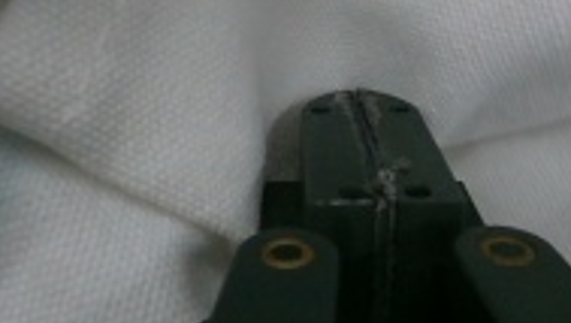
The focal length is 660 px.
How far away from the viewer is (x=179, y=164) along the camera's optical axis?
10.0 cm

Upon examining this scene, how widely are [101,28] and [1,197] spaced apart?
0.093 feet

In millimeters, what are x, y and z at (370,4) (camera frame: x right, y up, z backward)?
(15, 29, -117)

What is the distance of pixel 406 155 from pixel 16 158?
5.7 centimetres

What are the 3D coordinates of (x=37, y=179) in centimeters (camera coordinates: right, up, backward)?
(-3.6, -0.2, -9.7)

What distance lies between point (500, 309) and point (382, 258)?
20mm

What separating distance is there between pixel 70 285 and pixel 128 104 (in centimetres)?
2.7

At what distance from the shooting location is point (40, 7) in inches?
3.53

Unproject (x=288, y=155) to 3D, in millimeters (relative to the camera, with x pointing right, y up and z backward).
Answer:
(1, 1, -128)

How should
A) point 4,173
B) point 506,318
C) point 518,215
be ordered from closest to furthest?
point 506,318, point 4,173, point 518,215

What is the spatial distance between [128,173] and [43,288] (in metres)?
0.020

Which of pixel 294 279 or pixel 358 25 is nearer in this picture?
pixel 294 279

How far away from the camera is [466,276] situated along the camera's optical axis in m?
0.070

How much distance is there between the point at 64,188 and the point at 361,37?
0.059 m

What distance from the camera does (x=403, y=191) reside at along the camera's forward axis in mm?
83

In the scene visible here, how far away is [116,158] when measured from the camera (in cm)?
9.5

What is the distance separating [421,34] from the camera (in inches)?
4.66

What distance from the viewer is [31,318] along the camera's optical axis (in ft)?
0.312

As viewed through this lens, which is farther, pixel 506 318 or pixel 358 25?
pixel 358 25

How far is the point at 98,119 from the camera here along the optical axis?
93 millimetres

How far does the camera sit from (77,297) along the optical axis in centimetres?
9.7

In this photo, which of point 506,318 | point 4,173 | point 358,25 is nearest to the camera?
point 506,318
